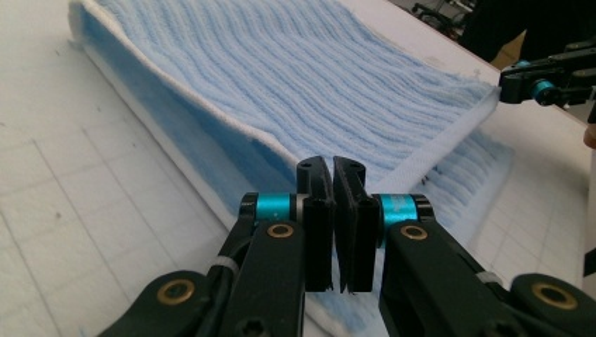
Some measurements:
- farther from camera: the spot at [352, 52] than the spot at [350, 298]?
- yes
- What's the depth to the spot at [503, 75]? Measure in cm.
- 25.4 centimetres
- At what distance from the camera does the spot at [149, 190] appear? Measure in cm.
- 14.0 centimetres
- Is the spot at [347, 125] nearer the camera than the spot at [342, 190], or is it the reverse?
- the spot at [342, 190]
